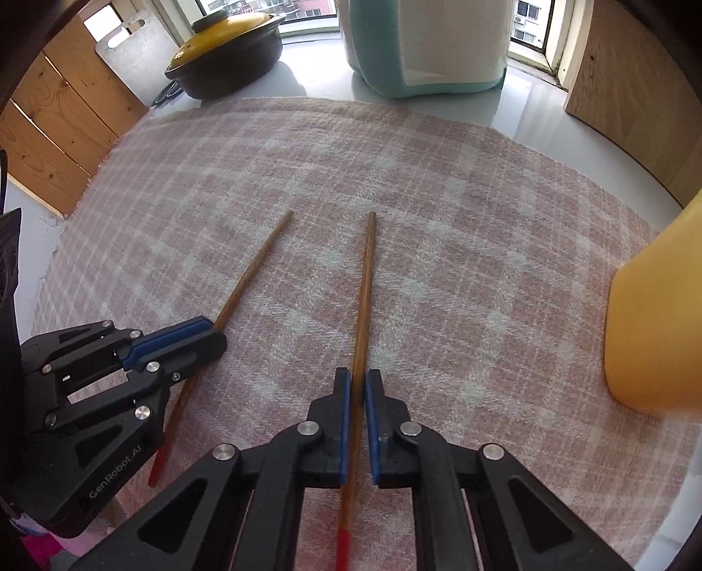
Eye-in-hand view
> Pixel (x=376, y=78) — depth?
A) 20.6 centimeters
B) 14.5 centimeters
B)
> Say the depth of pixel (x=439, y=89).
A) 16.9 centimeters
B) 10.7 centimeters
A)
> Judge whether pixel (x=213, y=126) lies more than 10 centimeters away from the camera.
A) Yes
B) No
A)
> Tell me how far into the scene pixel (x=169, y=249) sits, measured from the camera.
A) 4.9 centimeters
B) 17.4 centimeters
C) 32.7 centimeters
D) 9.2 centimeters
B)
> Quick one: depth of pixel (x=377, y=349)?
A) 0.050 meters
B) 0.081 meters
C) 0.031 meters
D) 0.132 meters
D)
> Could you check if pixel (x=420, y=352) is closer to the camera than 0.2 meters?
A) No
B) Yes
B)
